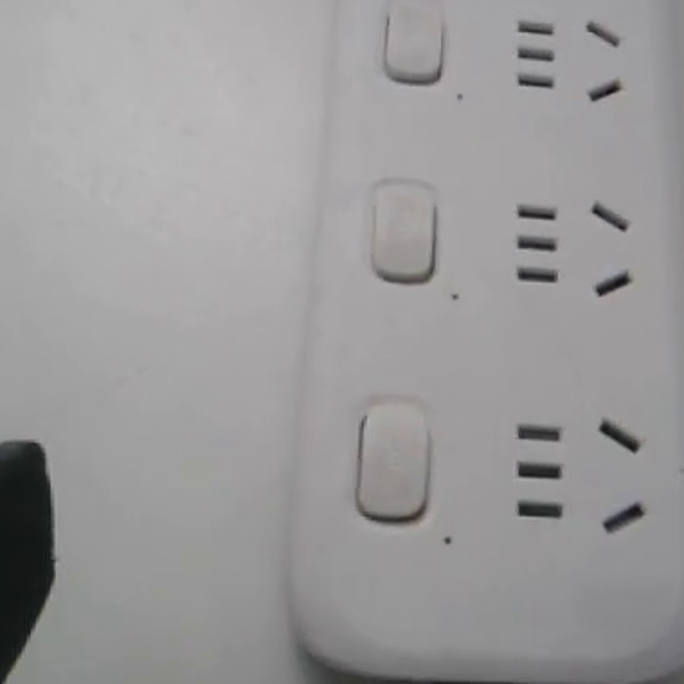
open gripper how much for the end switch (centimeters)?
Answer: My estimate is 1.2 cm.
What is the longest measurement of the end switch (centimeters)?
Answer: 1.9 cm end to end.
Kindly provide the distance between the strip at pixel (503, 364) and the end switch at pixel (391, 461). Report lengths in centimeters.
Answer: They're about 2.6 cm apart.
